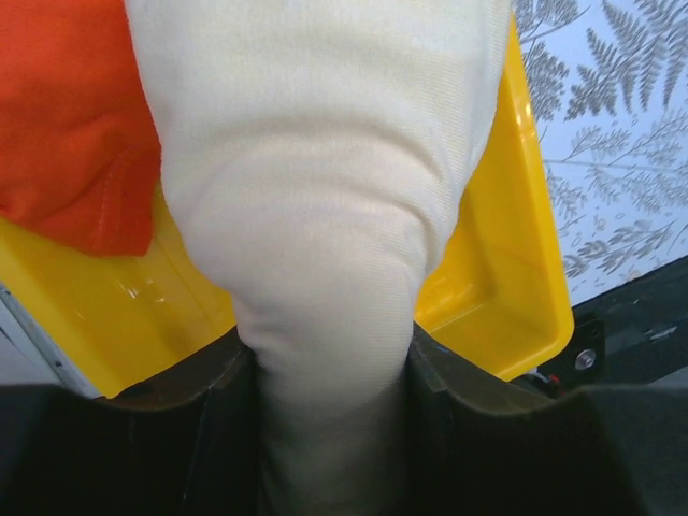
Given the spot at pixel (33, 284) and the spot at pixel (239, 289), the farther one from the lens is the spot at pixel (33, 284).
The vector from the spot at pixel (33, 284) to the spot at pixel (298, 438) has a length of 6.4 inches.
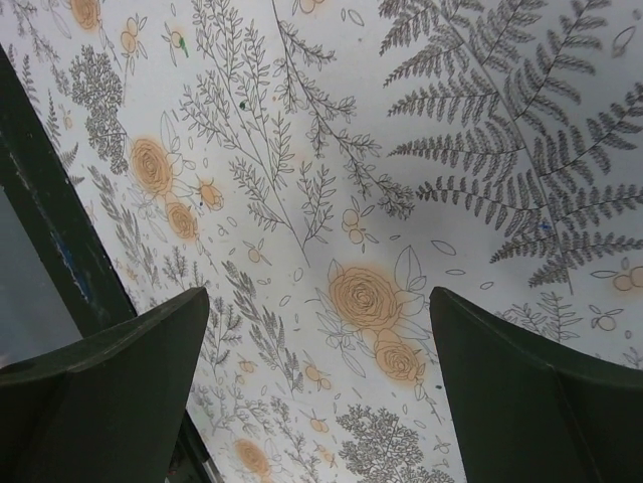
Given the spot at pixel (290, 314) and the spot at pixel (449, 213), the farther one from the lens is the spot at pixel (290, 314).
The vector from the spot at pixel (23, 292) to the spot at pixel (549, 233) has a length of 22.2 inches.
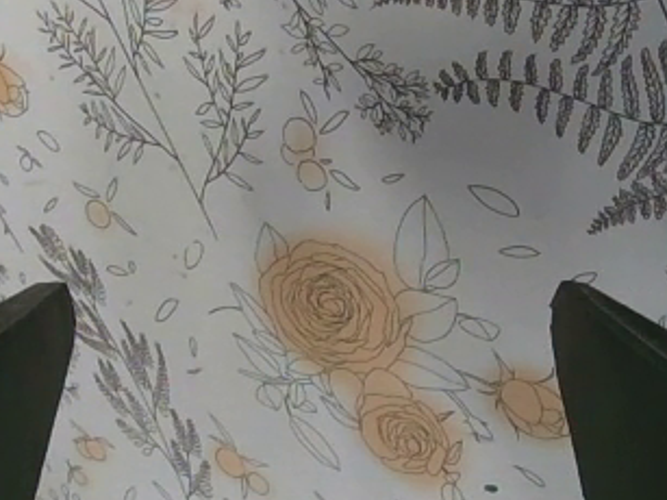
Given the spot at pixel (192, 135) and the spot at pixel (383, 72), the farther one from the lens is the spot at pixel (192, 135).
The vector from the spot at pixel (120, 401) to the spot at pixel (570, 185) has a length of 6.8 inches.
